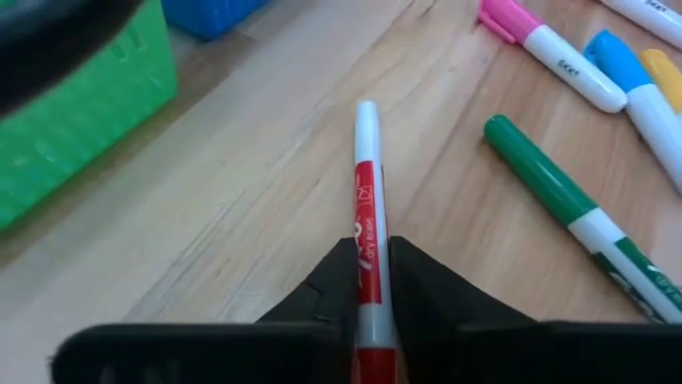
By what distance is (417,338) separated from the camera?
0.08 m

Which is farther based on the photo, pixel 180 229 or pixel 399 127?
pixel 399 127

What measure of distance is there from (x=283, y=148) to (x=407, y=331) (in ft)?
0.27

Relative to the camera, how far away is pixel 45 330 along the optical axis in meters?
0.10

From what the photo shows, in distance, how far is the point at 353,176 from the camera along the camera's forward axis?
12.8cm

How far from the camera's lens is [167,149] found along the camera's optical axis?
0.13m

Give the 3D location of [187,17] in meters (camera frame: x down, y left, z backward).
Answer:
(-0.081, 0.071, -0.156)

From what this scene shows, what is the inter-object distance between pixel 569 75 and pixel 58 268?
0.21 meters

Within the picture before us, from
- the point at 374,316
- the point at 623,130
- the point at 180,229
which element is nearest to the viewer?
the point at 374,316

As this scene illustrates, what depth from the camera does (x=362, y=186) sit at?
0.385ft

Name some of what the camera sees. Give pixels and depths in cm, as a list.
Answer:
- red marker (367, 182): 11.7 cm
- green marker (577, 213): 11.0 cm

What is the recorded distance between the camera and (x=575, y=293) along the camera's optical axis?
0.347 ft

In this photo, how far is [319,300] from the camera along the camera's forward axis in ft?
0.22

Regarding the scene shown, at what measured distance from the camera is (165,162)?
130mm

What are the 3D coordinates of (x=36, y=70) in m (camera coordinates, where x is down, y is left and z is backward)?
(-0.034, 0.083, -0.093)

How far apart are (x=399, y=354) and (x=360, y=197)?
0.159 ft

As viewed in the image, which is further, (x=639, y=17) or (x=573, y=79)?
(x=639, y=17)

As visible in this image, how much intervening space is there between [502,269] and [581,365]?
0.08m
